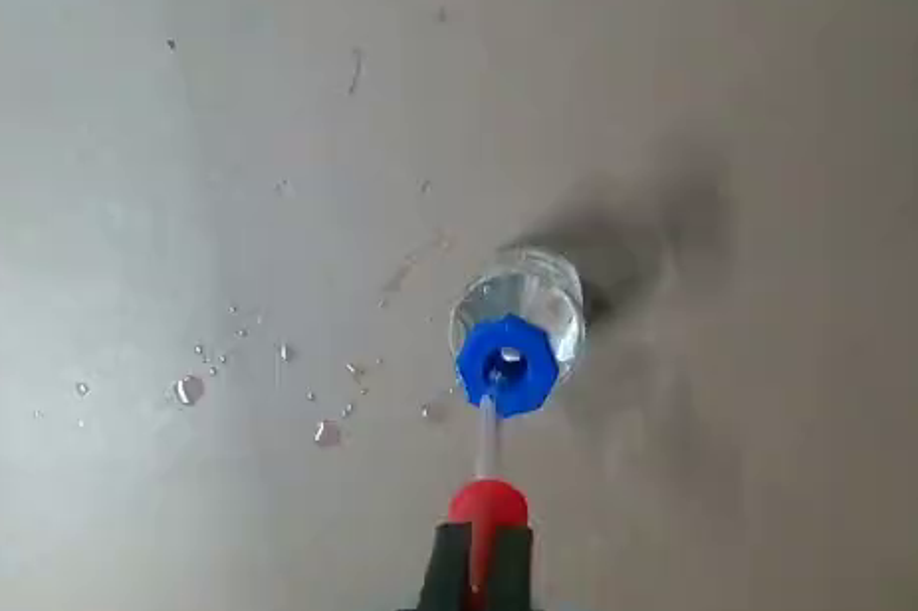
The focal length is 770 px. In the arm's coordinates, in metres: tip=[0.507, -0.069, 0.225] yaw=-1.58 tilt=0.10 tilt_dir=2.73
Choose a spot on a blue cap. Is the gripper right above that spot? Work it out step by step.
Blue cap: at (506, 364)
Where the gripper would land: (519, 381)
Offset right in the image ≈ -0.005 m
Offset up in the image ≈ 0.004 m
Image right, in the arm's axes = (cos(yaw), sin(yaw)) = (cos(-1.58), sin(-1.58)) = (-0.009, -1.000)
Image up, in the arm's axes = (-sin(yaw), cos(yaw)) = (1.000, -0.009)
Move = offset right * image right + offset up * image up = -0.005 * (-0.009, -1.000) + 0.004 * (1.000, -0.009) = (0.004, 0.005) m
New position = tip + move = (0.507, -0.069) + (0.004, 0.005) = (0.511, -0.064) m
Distance to move = sqrt(0.004^2 + 0.005^2) = 0.006 m
Lined up (within 0.02 m)? 0.006 < 0.02, so yes
